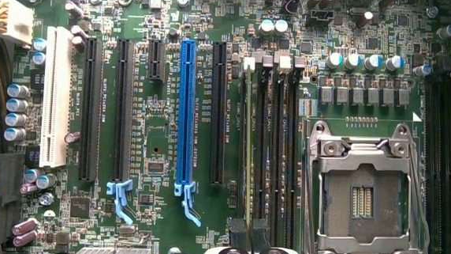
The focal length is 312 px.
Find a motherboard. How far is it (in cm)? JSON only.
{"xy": [163, 233], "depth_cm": 20.1}
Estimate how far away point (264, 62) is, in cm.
19.1
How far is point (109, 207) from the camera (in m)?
0.201
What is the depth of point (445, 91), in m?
0.209
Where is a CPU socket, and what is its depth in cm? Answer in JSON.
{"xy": [364, 195], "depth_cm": 20.4}
